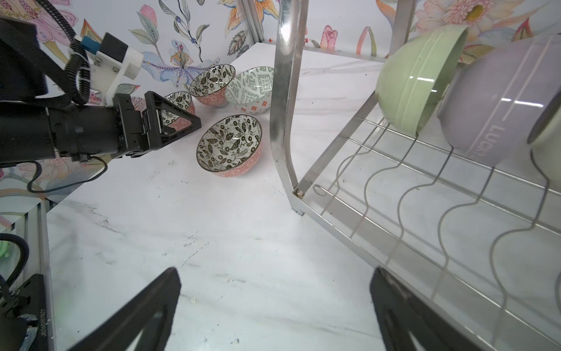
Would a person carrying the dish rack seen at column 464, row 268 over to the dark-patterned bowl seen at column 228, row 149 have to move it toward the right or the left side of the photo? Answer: left
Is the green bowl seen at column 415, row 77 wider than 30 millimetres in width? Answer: yes
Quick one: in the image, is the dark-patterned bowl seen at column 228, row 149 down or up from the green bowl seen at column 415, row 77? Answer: down
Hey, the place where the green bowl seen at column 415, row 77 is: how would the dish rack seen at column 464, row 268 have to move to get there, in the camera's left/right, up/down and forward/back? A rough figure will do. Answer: left 50 millimetres, up 184 millimetres, back 0 millimetres
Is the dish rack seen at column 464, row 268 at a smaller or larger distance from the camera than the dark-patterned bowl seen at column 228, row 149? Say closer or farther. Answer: closer
